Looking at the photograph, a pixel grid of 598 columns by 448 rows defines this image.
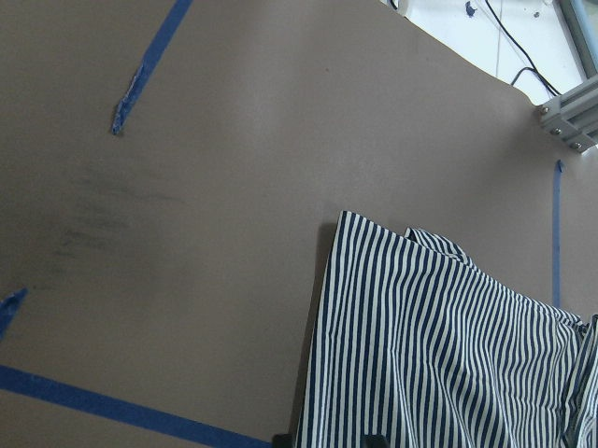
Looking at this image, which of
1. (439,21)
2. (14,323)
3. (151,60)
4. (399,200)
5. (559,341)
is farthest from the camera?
(439,21)

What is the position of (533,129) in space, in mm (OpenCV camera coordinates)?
(252, -105, 468)

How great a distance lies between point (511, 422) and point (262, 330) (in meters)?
0.21

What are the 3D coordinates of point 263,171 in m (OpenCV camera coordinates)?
(-0.025, -0.039, 0.308)

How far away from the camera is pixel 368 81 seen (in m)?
0.38

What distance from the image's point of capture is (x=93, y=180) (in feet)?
0.84

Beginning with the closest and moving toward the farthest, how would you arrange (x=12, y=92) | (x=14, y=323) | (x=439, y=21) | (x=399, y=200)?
(x=14, y=323), (x=12, y=92), (x=399, y=200), (x=439, y=21)

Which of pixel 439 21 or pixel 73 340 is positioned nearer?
pixel 73 340

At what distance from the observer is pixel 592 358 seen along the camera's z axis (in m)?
0.39

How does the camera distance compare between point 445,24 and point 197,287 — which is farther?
point 445,24

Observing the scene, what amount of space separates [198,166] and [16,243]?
4.42 inches

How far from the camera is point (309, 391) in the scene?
0.27 m

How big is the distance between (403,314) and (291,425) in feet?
0.37

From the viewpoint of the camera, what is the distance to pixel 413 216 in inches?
14.13

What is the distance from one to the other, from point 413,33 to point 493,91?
10.8 centimetres

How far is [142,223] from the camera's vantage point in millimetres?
260

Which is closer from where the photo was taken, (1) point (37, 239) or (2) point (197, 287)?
(1) point (37, 239)

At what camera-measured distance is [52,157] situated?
0.818 ft

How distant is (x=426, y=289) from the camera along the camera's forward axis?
1.092 ft

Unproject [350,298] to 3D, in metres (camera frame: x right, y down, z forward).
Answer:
(0.036, 0.050, 0.305)

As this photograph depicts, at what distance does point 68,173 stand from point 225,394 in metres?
0.16

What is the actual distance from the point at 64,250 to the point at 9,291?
0.107 ft

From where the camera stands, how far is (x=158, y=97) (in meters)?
0.29
